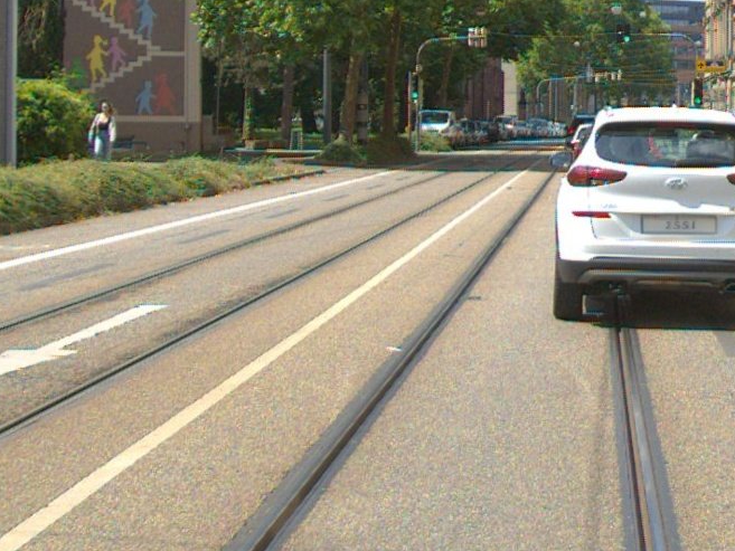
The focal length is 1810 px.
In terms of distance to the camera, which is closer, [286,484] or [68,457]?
[286,484]

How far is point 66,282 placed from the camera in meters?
17.4

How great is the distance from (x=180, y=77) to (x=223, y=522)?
186 ft

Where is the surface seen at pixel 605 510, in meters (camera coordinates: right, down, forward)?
(0.95, 0.89, 7.22)

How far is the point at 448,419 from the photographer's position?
31.0 ft

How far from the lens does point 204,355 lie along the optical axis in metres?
11.9

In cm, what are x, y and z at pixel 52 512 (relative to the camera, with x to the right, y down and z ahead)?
(-119, 86, 729)

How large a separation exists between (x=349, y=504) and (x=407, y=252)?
13.4 meters

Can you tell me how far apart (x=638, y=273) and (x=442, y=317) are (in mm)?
1985

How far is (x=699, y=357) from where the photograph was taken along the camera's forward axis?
38.6ft

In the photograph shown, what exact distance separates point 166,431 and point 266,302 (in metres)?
6.37

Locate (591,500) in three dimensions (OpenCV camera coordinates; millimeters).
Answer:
(908, 875, 7393)

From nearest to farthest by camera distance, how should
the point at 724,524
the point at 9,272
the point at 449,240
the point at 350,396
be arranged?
the point at 724,524
the point at 350,396
the point at 9,272
the point at 449,240

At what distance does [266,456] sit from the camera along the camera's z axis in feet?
27.6

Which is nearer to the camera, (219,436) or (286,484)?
(286,484)

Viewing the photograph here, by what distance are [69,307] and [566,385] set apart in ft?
18.9

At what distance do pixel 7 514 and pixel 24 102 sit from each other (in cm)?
3723

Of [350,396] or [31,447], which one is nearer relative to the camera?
[31,447]

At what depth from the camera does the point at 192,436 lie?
29.6 ft

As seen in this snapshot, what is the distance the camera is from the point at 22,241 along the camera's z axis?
2356 cm

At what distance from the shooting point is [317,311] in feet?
47.9

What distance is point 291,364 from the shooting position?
11468mm

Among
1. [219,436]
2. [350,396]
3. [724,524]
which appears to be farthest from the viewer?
[350,396]
